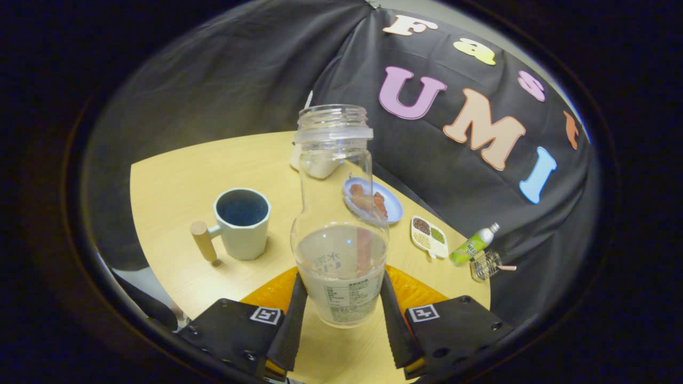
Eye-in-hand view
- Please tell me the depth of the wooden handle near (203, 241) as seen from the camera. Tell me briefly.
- The wooden handle near (203, 241) sits 14.1 centimetres from the camera.
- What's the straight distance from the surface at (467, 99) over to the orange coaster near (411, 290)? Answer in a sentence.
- distance from the surface at (467, 99) to the orange coaster near (411, 290) is roughly 84.6 centimetres
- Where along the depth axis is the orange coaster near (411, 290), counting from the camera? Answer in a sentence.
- Relative to the camera, the orange coaster near (411, 290) sits at a depth of 9.4 centimetres.
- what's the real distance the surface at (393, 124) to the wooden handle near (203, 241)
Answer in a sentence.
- The surface at (393, 124) and the wooden handle near (203, 241) sit about 84.8 centimetres from each other.
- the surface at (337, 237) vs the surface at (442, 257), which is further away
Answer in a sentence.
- When the surface at (337, 237) and the surface at (442, 257) are compared by camera distance, the farther is the surface at (442, 257).
